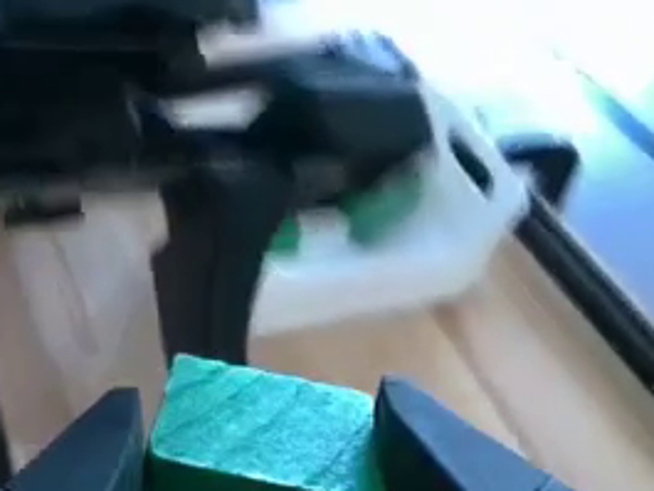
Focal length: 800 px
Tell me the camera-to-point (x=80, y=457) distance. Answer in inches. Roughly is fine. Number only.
3
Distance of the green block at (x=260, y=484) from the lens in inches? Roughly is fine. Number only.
4
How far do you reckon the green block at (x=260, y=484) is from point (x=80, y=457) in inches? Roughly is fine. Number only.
1
